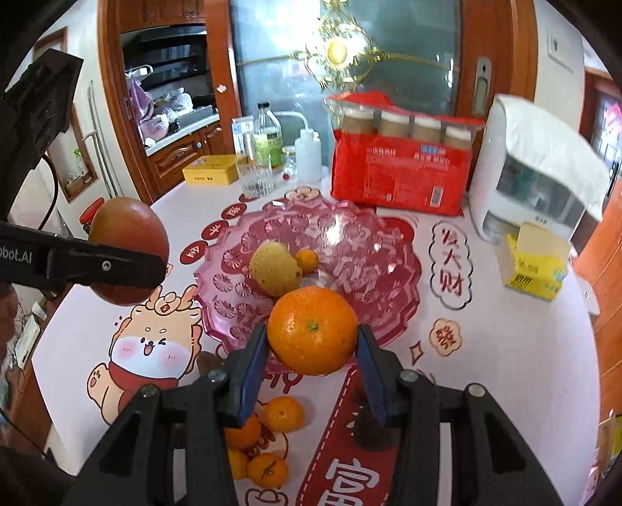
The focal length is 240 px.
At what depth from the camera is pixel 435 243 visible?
0.395 m

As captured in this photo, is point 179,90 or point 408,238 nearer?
point 408,238

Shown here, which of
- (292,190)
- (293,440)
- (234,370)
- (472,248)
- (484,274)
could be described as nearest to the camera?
(234,370)

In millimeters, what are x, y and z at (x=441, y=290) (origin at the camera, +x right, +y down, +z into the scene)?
(199, 34, 326)

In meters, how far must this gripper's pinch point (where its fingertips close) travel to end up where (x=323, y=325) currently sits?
0.026

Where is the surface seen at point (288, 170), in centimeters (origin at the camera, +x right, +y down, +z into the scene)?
(-6.1, -25.7, 58.7)

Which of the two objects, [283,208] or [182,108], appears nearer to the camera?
[283,208]

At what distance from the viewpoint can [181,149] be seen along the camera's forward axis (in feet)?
4.138

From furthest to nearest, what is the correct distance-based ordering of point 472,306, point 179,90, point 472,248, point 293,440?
point 179,90, point 472,248, point 472,306, point 293,440

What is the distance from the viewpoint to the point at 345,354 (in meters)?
0.109

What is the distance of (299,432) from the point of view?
0.690 feet

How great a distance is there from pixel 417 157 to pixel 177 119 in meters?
1.546

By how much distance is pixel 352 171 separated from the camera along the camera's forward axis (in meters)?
0.427

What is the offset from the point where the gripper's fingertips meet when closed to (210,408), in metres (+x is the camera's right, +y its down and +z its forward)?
(-0.033, 0.007, -0.069)

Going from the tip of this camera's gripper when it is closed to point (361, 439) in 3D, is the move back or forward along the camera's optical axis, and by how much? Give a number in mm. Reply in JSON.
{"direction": "forward", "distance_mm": 45}

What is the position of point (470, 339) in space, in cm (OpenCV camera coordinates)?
(22.0, 9.9, 26.6)

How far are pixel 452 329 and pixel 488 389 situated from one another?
0.103 metres

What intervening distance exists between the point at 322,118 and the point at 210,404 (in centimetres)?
67.2

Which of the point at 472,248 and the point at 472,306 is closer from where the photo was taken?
the point at 472,306

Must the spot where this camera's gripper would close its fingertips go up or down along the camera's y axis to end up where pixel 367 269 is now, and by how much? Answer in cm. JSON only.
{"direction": "up", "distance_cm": 3.4}

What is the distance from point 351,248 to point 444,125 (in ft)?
1.022

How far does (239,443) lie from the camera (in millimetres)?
176

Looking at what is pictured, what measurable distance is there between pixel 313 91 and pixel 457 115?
0.374 m

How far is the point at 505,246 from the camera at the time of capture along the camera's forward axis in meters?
0.332

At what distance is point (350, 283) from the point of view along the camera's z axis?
342 millimetres

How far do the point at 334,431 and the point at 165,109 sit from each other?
1825mm

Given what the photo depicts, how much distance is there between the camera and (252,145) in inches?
23.23
